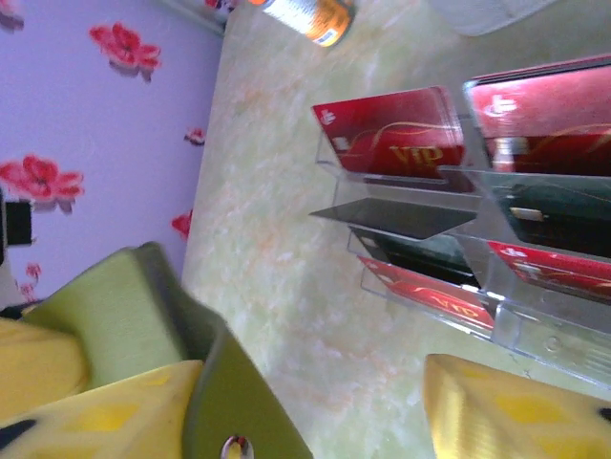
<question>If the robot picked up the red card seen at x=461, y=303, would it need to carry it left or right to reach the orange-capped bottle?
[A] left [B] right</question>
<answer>A</answer>
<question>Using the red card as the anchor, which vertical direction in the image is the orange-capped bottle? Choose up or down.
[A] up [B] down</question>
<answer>A</answer>
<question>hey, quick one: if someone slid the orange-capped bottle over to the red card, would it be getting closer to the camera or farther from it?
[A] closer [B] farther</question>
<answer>A</answer>
